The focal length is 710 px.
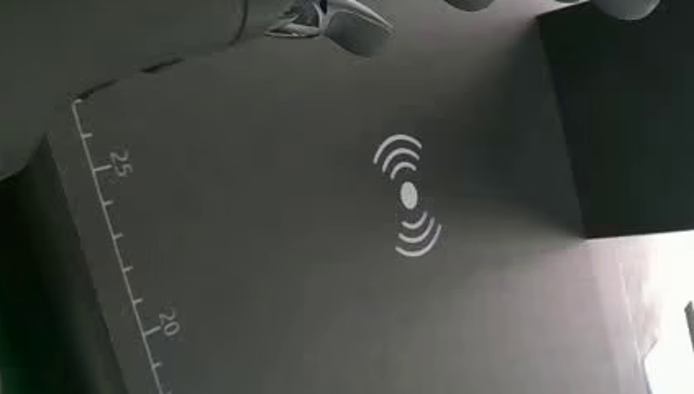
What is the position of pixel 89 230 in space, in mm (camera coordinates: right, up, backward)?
(-68, -9, -208)

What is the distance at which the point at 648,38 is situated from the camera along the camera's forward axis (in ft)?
1.271

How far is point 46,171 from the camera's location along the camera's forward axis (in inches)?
7.91

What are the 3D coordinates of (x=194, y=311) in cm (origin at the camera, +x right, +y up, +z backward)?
(-4.5, -3.5, -23.1)

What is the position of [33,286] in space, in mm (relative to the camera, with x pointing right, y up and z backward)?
(-83, -24, -210)

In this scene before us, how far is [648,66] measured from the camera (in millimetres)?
392

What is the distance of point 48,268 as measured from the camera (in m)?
0.208

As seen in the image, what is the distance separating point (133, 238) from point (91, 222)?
13 mm

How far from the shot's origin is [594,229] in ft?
1.471

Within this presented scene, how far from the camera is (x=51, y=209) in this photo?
20.4 cm

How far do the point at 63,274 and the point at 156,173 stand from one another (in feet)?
0.124

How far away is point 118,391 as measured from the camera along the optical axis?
0.216 meters

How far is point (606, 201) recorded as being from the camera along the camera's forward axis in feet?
1.431

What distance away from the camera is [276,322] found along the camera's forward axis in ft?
0.839
